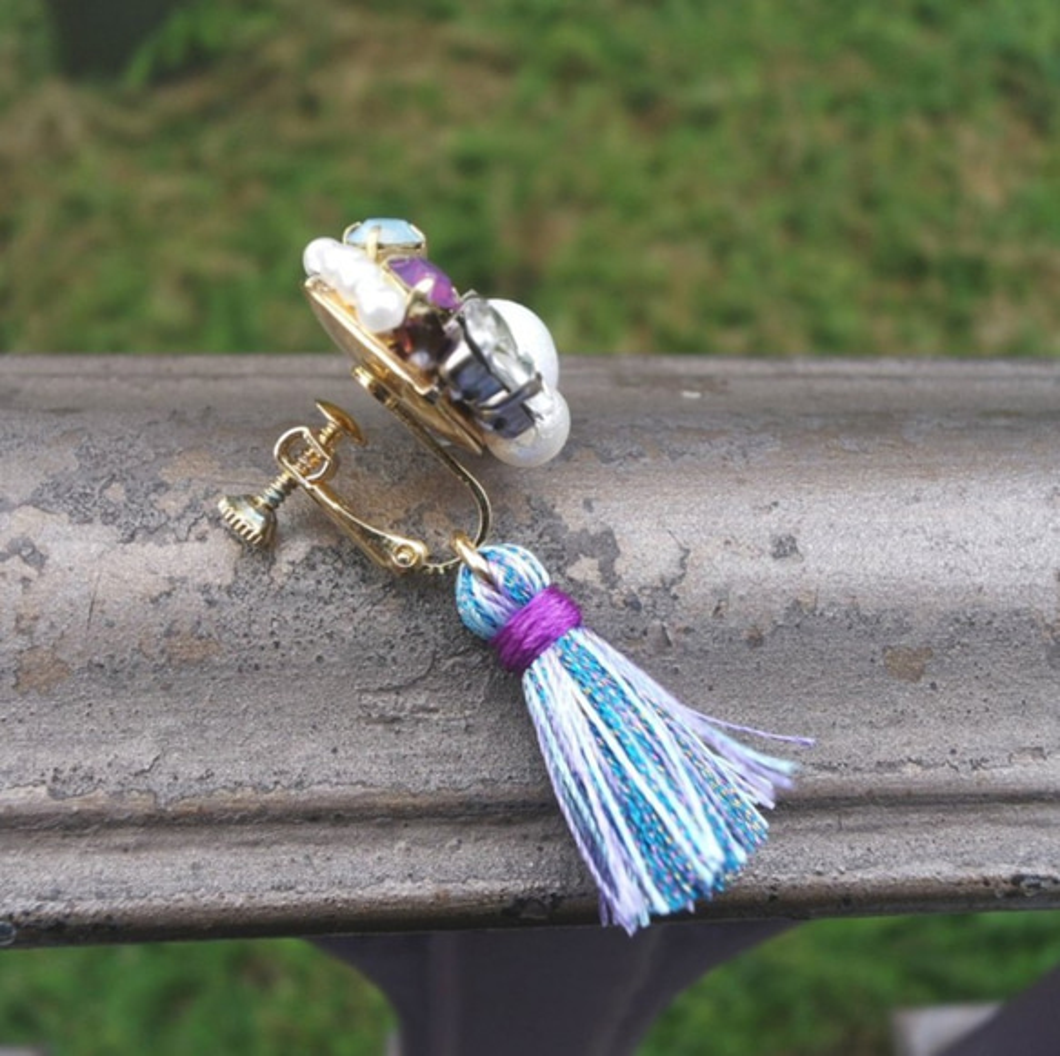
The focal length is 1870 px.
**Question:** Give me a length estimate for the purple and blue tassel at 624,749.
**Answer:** 2.8 centimetres.

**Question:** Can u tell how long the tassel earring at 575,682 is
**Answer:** 5.1 centimetres.

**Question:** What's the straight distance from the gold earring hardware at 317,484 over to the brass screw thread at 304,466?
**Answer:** 0.2 centimetres.

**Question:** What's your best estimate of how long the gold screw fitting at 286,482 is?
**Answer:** 1.1 centimetres.

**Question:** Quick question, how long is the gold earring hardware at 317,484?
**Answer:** 1.8 centimetres.

